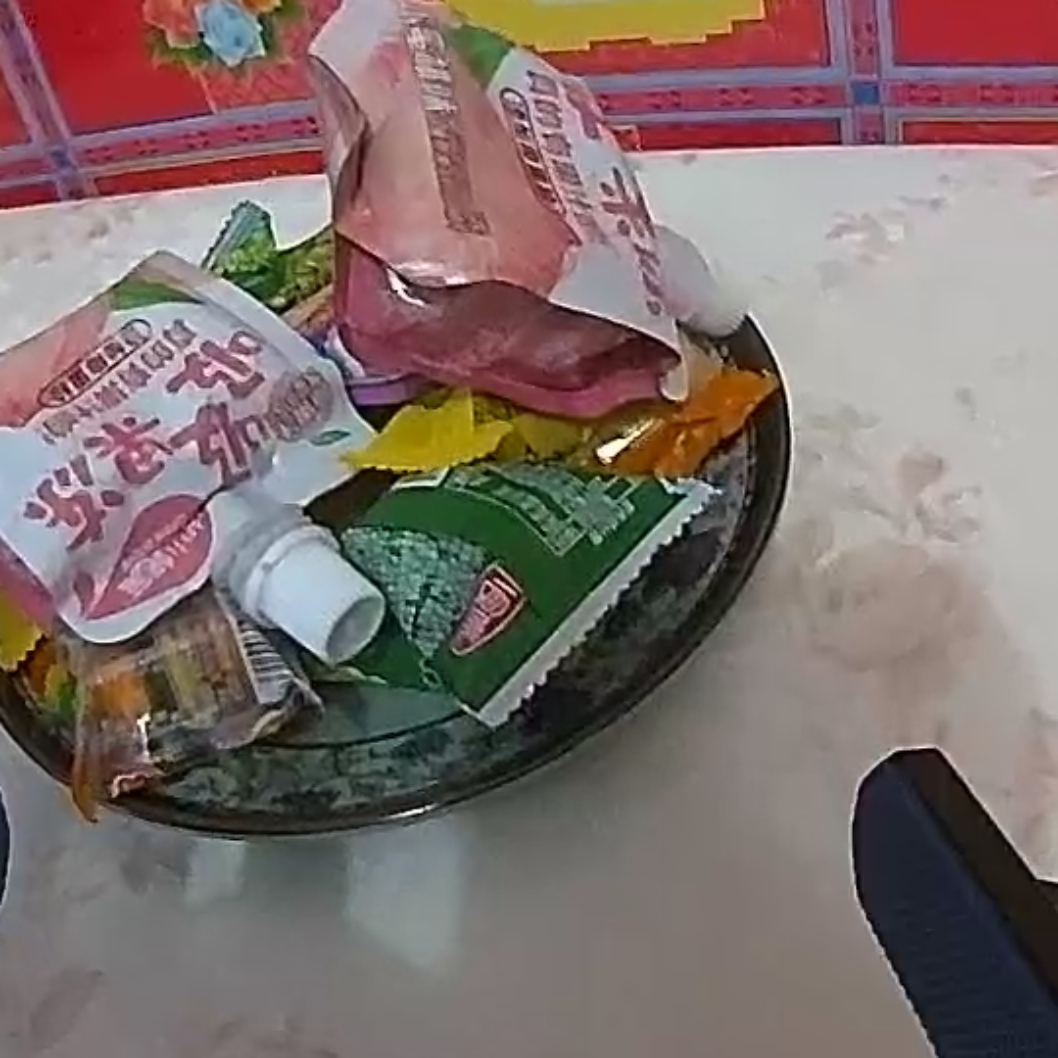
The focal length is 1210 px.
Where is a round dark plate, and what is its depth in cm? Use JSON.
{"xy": [373, 759], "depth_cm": 20.4}
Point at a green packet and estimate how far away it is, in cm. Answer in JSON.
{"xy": [492, 565], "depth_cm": 18.2}
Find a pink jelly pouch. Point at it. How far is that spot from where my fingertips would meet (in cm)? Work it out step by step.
Where the fingertips would meet: at (448, 763), depth ≈ 12.9 cm
Pink jelly pouch: at (492, 218), depth ≈ 17.9 cm
Ahead = object depth − fingertip depth = 17.9 − 12.9 = 5.0 cm
Right of the fingertips ≈ 0.7 cm
Down from the fingertips ≈ -6.9 cm
Straight-line distance = √(ahead² + right² + down²) = √(5.0² + 0.7² + (-6.9)²) = 8.5 cm
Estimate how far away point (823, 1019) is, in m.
0.156
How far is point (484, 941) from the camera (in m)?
0.181
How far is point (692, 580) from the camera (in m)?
0.208
